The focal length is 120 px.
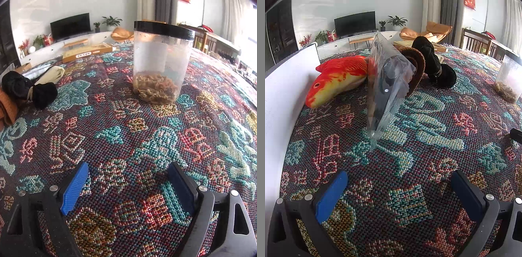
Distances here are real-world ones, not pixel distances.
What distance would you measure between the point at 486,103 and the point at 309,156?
0.300m

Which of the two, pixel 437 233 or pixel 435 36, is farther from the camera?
pixel 435 36

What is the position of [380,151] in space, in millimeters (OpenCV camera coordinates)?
(-13, 24, 126)

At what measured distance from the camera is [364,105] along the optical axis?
0.579ft

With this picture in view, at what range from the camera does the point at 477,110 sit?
16.6cm

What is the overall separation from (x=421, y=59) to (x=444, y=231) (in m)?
0.187

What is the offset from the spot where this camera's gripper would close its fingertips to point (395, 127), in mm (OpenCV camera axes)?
(-2, -43, 18)

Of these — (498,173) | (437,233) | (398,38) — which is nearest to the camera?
(437,233)

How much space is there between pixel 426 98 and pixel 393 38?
2.724 m

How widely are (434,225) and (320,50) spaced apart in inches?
118.73

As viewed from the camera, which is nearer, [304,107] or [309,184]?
[309,184]

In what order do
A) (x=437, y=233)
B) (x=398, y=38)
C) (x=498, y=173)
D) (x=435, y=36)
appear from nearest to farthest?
(x=437, y=233) < (x=498, y=173) < (x=435, y=36) < (x=398, y=38)

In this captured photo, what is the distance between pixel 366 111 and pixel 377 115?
0.206 feet

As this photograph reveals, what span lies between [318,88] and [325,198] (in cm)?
14.0

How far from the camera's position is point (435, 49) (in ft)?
1.241

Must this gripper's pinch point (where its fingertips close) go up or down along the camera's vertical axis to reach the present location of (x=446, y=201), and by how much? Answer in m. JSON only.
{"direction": "down", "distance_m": 0.023}

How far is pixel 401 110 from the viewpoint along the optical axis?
166 millimetres

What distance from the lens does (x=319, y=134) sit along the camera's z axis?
144mm

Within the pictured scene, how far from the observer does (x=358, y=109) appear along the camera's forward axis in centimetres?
17.0

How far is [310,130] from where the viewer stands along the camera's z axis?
0.488ft

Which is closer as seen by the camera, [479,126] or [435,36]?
[479,126]

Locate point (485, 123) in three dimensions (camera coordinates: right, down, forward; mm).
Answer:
(141, -10, 149)

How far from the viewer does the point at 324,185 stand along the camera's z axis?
77mm

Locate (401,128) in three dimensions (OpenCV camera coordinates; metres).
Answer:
(0.009, 0.000, 0.145)

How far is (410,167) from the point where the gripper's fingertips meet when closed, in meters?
0.020

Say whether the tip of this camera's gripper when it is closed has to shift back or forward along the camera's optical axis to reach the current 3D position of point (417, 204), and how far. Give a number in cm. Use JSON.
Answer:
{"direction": "back", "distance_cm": 3.9}

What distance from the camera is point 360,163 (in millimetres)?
118
